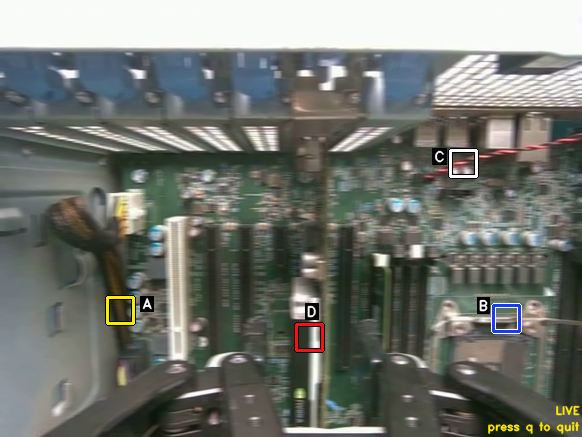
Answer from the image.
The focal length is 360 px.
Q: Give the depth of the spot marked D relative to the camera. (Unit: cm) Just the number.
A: 14.7
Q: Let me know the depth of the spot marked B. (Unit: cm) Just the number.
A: 22.9
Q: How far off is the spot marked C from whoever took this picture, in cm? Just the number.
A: 19.3
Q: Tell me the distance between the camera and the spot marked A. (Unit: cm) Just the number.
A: 21.7
